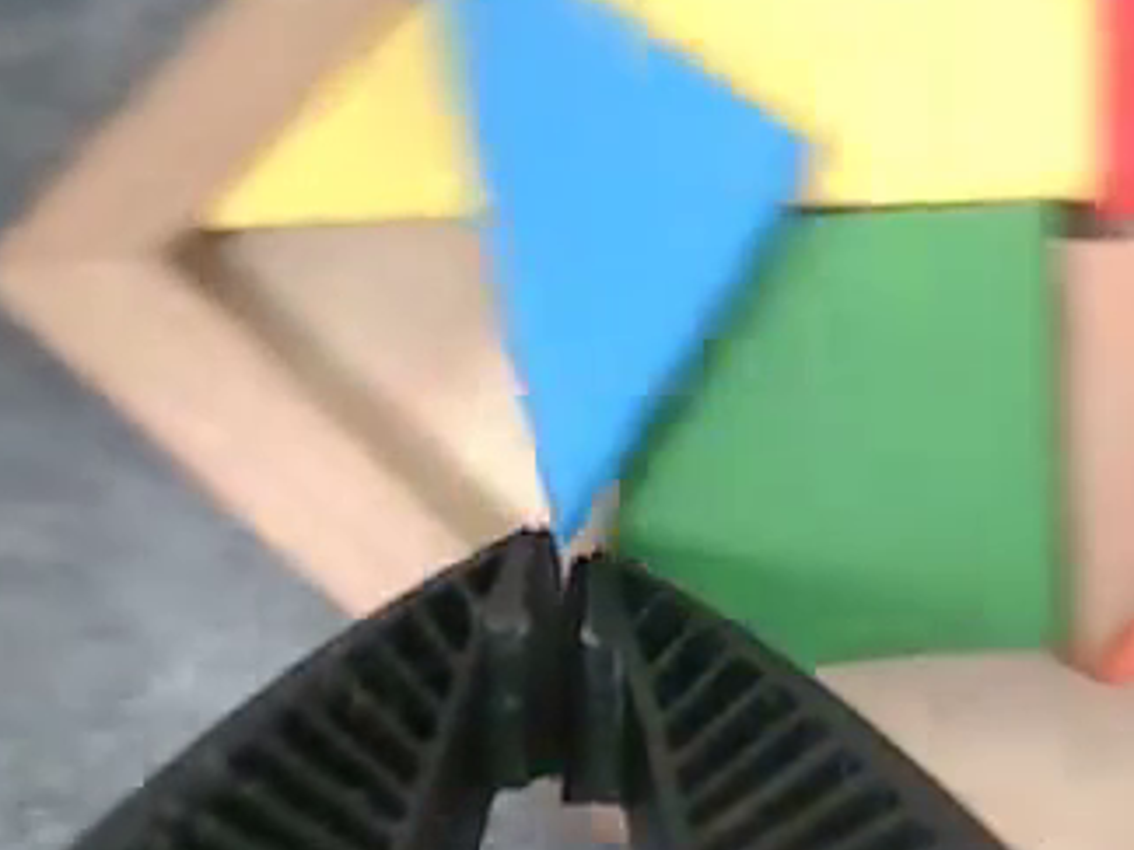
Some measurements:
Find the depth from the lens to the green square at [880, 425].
128 mm
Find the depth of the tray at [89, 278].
123 mm
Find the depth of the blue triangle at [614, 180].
124 mm
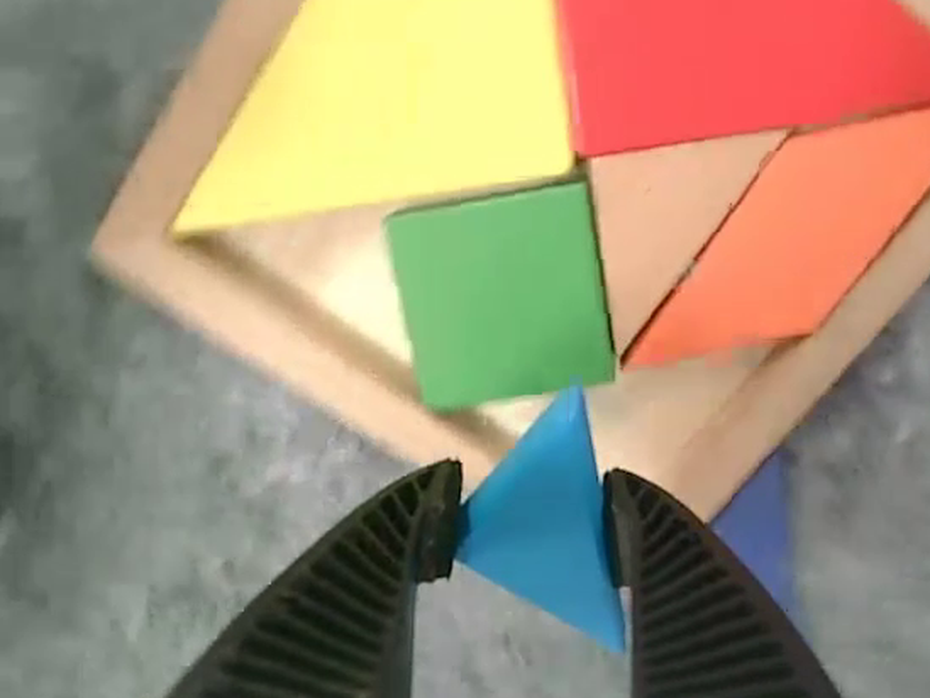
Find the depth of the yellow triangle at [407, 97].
126 mm
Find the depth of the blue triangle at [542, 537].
114 mm
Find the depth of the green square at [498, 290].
136 mm
